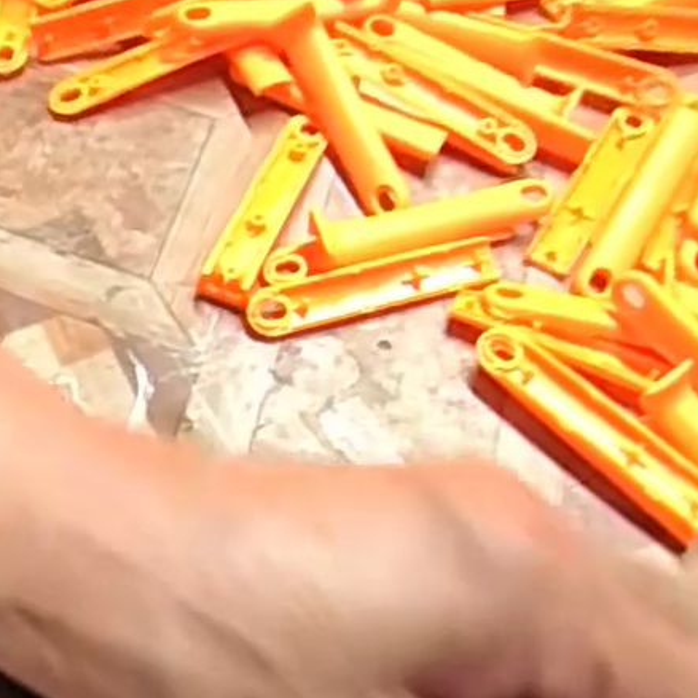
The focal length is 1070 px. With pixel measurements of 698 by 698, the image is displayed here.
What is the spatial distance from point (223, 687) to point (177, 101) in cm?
23.2

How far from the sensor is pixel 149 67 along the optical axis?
34.5 cm

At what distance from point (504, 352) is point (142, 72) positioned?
0.490ft

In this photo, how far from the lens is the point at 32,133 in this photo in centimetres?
33.8

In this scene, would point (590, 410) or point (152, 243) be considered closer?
point (590, 410)

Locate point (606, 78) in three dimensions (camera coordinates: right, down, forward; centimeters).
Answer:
(8.6, -9.1, 35.9)

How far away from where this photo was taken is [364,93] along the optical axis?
1.143ft

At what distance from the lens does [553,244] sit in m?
0.329

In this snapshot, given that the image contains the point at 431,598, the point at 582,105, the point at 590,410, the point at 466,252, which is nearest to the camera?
the point at 431,598

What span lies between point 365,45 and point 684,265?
12.4cm

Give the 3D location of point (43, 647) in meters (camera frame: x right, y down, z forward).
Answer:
(-0.048, 0.047, 0.168)

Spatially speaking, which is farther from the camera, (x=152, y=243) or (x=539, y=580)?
(x=152, y=243)

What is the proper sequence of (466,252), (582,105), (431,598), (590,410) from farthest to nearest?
(582,105)
(466,252)
(590,410)
(431,598)

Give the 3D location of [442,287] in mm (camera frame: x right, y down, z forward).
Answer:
(28, -18, 317)

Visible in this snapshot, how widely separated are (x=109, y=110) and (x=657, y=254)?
0.586ft

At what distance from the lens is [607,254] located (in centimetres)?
32.6

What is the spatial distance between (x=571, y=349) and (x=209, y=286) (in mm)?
105

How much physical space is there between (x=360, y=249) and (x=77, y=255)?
3.30 inches

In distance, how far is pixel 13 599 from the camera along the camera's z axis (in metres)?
0.169

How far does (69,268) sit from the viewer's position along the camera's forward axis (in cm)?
31.3

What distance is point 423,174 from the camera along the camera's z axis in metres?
0.340

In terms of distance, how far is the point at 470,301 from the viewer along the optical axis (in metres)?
0.315
